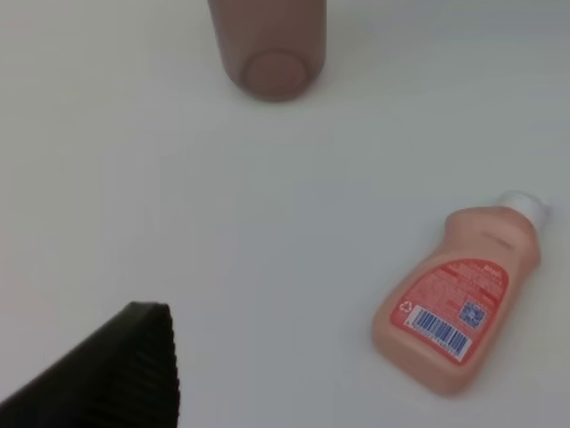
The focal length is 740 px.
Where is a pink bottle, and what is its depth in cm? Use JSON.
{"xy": [436, 326], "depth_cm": 35.5}
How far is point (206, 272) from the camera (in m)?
0.398
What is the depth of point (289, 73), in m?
0.444
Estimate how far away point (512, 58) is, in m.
0.496
